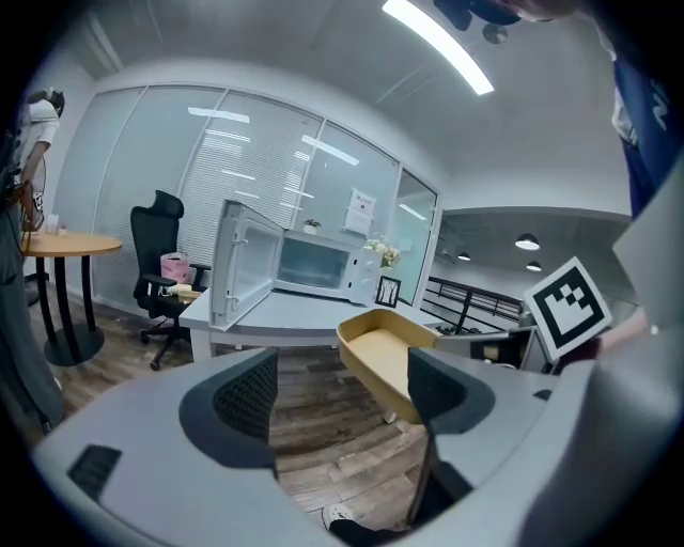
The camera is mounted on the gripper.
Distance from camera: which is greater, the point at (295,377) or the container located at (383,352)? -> My answer is the point at (295,377).
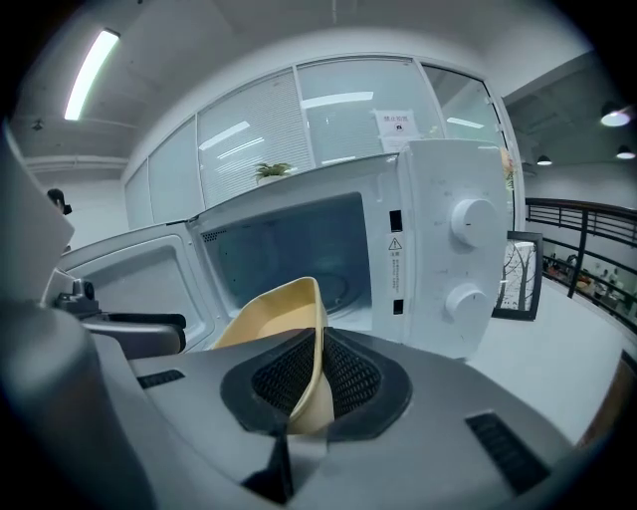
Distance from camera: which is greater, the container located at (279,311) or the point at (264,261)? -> My answer is the point at (264,261).
